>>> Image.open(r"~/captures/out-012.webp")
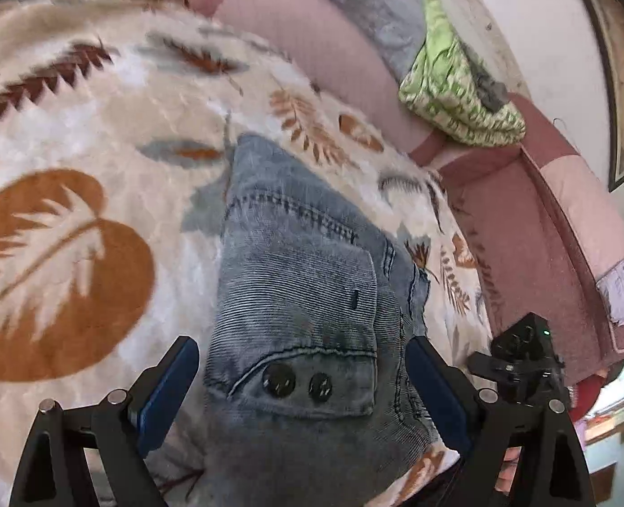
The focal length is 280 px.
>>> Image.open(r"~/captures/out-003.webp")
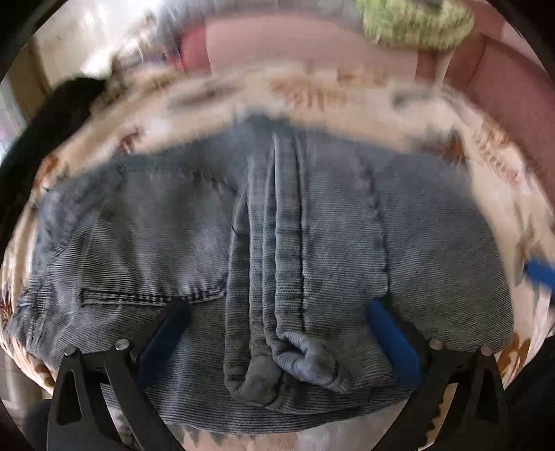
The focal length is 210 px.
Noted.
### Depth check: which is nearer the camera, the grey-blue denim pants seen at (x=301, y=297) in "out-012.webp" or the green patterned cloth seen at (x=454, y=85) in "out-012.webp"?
The grey-blue denim pants

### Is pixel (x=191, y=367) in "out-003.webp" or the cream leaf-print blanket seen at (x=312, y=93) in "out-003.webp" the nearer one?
Pixel (x=191, y=367) in "out-003.webp"

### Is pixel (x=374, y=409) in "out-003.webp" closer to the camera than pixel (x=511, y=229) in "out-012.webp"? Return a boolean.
True

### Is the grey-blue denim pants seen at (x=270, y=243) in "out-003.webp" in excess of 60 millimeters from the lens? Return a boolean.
True

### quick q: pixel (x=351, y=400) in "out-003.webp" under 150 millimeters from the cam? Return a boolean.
True

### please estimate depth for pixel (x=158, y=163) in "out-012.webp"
158 millimeters

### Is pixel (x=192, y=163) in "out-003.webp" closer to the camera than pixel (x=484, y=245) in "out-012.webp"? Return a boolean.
True

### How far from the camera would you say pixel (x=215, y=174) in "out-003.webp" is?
167 millimeters

